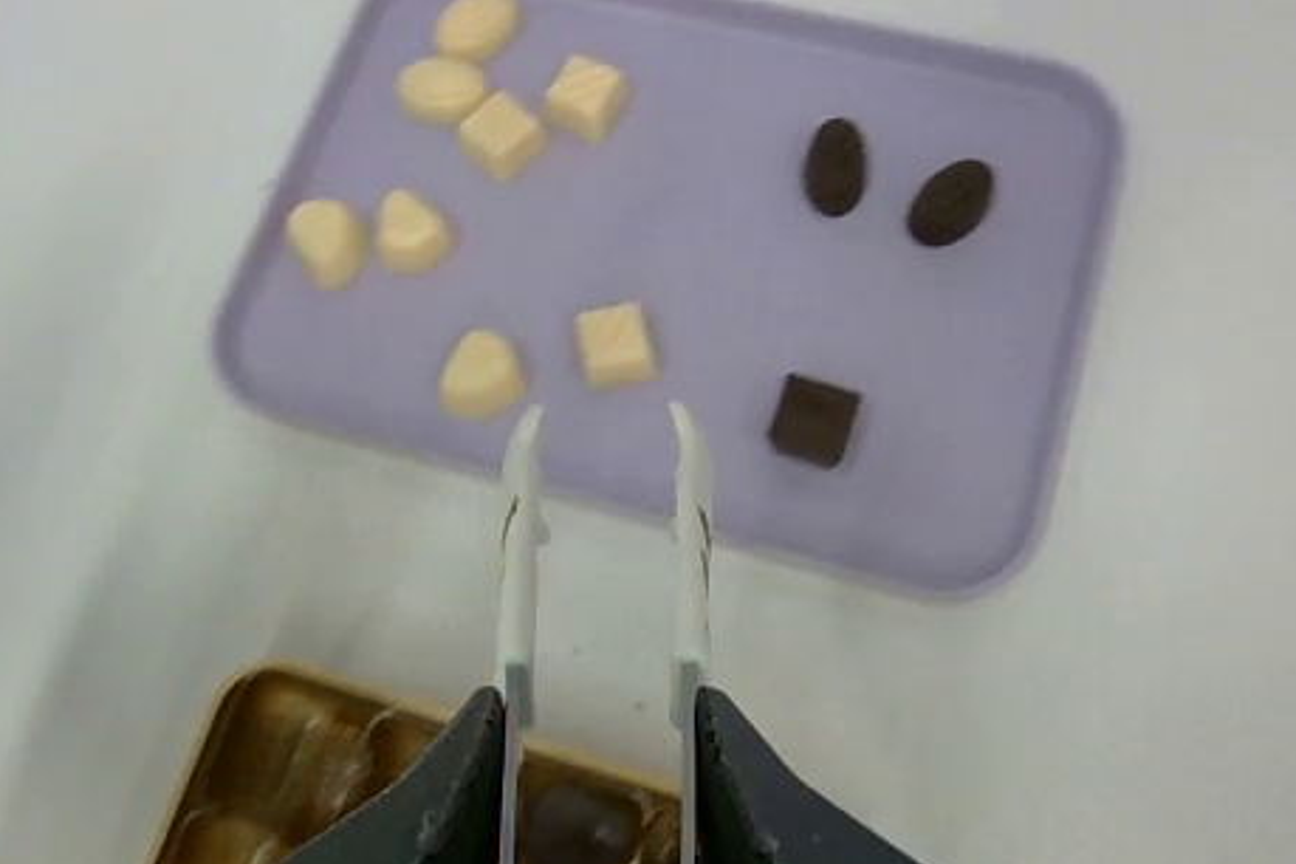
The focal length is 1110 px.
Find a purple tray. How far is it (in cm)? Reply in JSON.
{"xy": [955, 337], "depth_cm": 40.2}
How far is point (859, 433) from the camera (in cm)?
39.4
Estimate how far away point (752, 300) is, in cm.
41.3
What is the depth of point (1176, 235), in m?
0.41
